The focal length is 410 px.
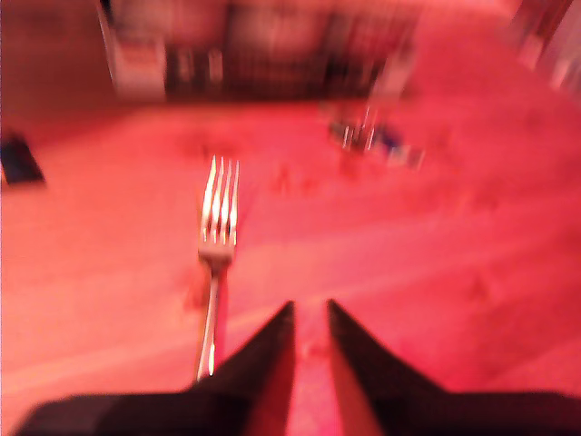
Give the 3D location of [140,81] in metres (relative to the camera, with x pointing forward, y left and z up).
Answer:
(0.372, 0.144, 0.131)

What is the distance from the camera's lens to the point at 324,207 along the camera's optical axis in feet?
1.174

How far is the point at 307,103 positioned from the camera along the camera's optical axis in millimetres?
444

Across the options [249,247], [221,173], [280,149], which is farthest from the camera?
[280,149]

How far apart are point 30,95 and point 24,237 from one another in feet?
0.478

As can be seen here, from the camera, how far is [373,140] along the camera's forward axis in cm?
43.5

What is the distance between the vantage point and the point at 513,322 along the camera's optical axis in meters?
0.340

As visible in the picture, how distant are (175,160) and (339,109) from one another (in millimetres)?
198

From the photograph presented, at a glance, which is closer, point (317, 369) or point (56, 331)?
point (56, 331)

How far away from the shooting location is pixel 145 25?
339 millimetres

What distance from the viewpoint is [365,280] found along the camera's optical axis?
32.3 cm

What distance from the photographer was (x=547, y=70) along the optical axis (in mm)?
696

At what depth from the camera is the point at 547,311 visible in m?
0.359

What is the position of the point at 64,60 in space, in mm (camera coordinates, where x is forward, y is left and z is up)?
(381, 218, 154)

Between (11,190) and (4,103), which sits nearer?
(11,190)

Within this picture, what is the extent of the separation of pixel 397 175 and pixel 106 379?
30.6cm

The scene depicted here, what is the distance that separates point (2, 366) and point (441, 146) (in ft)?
1.433

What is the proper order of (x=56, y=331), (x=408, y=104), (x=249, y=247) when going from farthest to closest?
(x=408, y=104) > (x=249, y=247) > (x=56, y=331)

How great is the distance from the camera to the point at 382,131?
451 mm

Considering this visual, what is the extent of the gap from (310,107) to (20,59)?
27.1cm

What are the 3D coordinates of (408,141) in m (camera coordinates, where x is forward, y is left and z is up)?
(0.454, -0.118, 0.094)

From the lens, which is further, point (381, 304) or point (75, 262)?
point (381, 304)

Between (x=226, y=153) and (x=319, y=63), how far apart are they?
0.144 m
